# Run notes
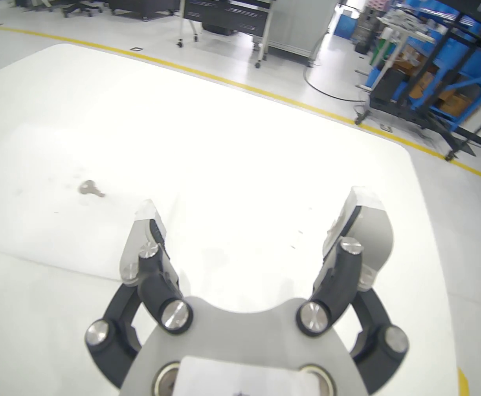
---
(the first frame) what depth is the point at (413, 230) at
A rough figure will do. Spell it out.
twenty-nine centimetres
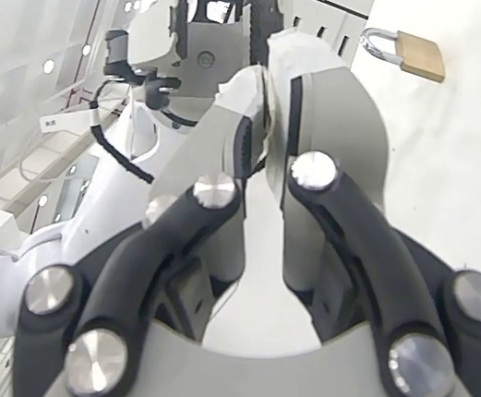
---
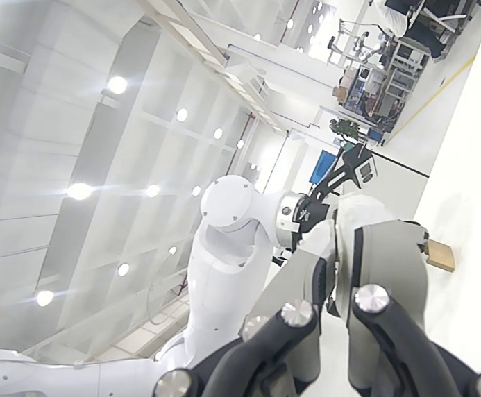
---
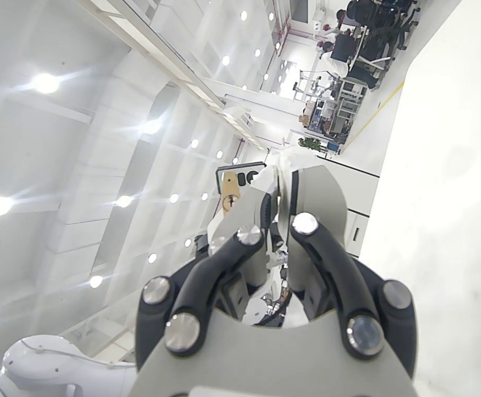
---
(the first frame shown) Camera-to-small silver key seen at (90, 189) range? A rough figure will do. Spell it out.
twenty-four centimetres
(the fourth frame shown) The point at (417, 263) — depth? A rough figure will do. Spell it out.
thirty-one centimetres
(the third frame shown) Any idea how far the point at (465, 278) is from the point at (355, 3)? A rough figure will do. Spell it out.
seven hundred twelve centimetres
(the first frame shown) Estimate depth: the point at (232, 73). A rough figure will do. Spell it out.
two hundred eleven centimetres
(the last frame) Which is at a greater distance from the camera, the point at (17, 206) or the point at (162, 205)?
the point at (162, 205)
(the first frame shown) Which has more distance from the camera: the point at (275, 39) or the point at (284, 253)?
the point at (275, 39)
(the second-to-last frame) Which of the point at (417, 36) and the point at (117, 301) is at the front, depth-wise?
the point at (417, 36)
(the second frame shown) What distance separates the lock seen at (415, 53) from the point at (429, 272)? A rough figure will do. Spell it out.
twenty-eight centimetres
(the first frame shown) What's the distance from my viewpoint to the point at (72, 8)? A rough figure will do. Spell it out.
two hundred seventy-four centimetres
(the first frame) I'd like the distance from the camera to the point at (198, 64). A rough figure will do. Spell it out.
two hundred eleven centimetres
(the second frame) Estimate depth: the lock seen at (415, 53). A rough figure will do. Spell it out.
thirty-one centimetres
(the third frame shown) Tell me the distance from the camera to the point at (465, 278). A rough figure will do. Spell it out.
thirty centimetres
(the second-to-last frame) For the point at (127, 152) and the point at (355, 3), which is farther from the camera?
the point at (355, 3)
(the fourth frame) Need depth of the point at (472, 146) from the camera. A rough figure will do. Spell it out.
twenty-four centimetres
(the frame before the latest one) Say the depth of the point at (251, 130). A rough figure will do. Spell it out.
six hundred sixty-six centimetres
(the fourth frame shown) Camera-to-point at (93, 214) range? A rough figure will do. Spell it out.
three hundred seventy-six centimetres
